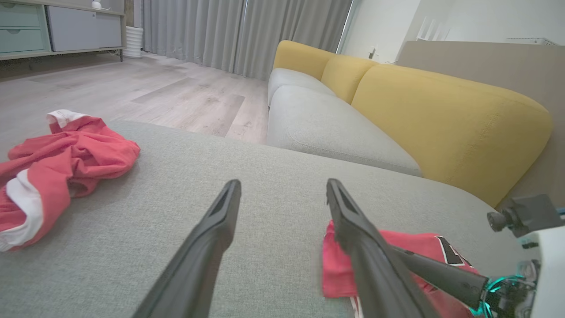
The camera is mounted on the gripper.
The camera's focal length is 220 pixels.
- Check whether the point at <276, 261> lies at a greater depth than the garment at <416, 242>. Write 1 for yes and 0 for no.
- 0
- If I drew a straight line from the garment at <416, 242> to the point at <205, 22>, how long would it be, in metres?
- roughly 3.98 metres
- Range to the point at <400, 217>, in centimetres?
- roughly 39 centimetres
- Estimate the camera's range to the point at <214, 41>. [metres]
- roughly 3.35 metres
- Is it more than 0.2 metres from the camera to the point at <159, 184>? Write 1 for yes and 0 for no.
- 1
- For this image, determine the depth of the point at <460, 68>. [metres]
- roughly 1.13 metres
